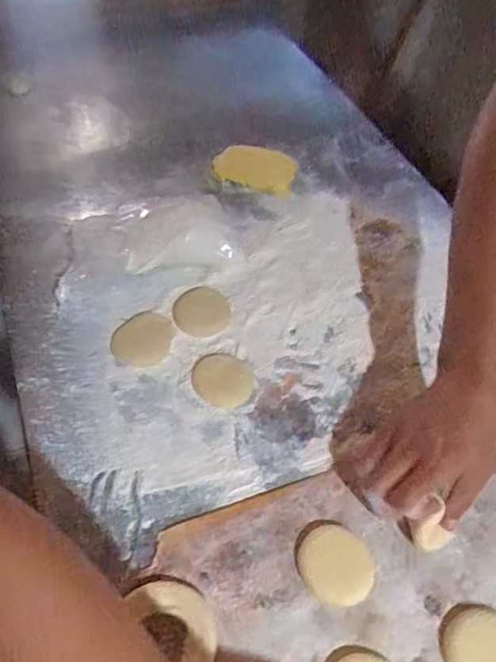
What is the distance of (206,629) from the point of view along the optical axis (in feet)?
1.298

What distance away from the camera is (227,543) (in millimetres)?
443

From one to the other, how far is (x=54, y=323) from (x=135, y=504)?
0.732 feet

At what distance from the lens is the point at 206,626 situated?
398 millimetres

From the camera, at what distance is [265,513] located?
0.463 m

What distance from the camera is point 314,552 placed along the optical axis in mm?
444

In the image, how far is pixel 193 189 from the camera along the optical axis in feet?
2.426

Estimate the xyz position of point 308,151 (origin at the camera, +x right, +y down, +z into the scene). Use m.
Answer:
(0.094, -0.277, 0.795)

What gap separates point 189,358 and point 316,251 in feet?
0.749

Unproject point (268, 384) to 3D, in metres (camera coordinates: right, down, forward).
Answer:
(0.022, 0.058, 0.554)

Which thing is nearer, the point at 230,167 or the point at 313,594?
the point at 313,594

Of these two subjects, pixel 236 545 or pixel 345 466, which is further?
pixel 345 466

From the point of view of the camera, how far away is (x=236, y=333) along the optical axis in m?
0.584

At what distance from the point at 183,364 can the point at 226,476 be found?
133mm

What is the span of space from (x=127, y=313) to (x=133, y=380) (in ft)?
0.279

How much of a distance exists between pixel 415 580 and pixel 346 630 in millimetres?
75

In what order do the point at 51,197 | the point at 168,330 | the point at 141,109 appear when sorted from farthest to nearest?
the point at 141,109 > the point at 51,197 > the point at 168,330

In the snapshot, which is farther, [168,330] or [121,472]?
[168,330]

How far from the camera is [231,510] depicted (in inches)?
18.30

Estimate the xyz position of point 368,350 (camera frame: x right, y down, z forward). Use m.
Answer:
(0.139, 0.022, 0.594)

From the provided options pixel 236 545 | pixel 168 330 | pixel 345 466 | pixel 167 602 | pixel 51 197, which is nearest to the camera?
pixel 167 602

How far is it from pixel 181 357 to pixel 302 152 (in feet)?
1.347

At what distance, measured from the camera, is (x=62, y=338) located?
0.557 metres
